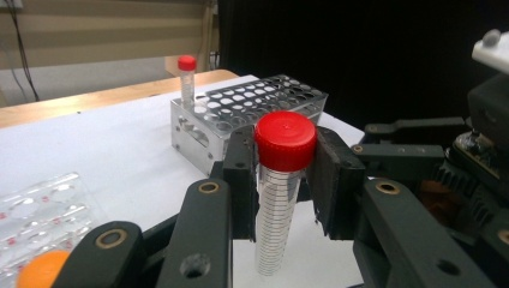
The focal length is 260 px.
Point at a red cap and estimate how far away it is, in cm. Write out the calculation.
Pixel: (285, 131)
Endpoints: (256, 141), (315, 141)
Apparent span = 315 - 256 = 59 px
Actual span: about 2.2 cm
Depth = focal length * actual span / apparent span = 260 * 2.2 / 59 = 9.7 cm
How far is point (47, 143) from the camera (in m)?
0.342
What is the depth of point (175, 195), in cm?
30.9
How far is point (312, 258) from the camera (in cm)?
26.9
